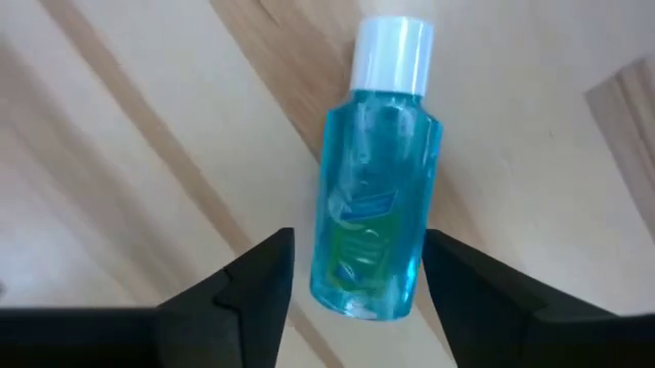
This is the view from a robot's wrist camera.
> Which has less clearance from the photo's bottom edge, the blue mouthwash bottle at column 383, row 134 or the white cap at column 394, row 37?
the blue mouthwash bottle
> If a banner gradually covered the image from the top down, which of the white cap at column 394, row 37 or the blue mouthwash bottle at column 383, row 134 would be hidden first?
the white cap
